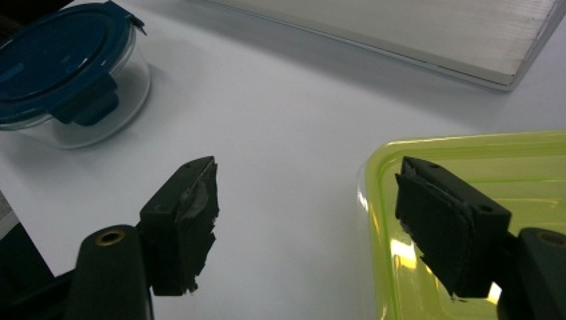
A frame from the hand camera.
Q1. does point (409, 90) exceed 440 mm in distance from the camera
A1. no

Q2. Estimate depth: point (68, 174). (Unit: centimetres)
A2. The camera is 26.0 cm from point (68, 174).

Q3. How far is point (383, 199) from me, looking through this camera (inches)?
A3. Close to 5.7 in.

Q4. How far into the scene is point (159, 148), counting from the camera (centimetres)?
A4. Depth: 25.5 cm.

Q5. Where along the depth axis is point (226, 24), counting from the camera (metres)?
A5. 0.338 m, roughly.

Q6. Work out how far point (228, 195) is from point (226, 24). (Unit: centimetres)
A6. About 22.2 cm.

